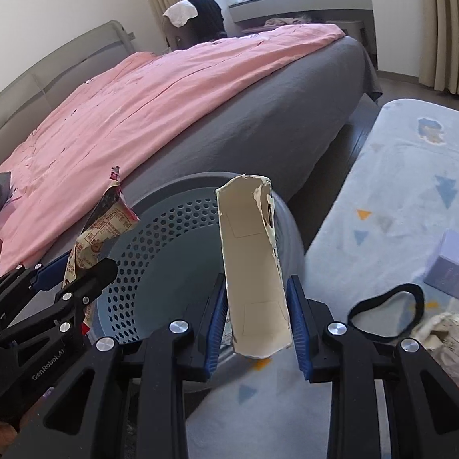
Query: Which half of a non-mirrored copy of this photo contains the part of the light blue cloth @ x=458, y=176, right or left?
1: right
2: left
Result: 1
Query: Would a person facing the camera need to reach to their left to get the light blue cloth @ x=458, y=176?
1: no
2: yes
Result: 2
